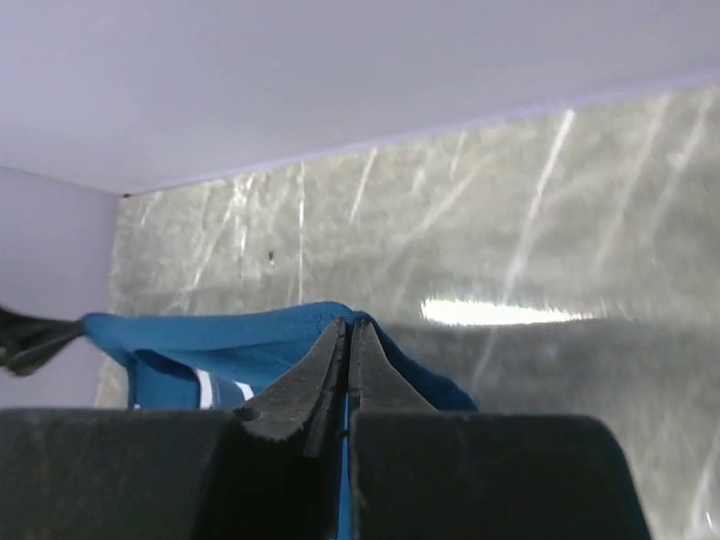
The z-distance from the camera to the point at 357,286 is 35.8 cm.
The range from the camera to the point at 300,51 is 22.7 cm.
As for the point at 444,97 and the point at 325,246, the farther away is the point at 325,246.
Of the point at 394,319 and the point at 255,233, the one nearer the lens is the point at 394,319.
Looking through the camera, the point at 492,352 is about 27.0 cm away.
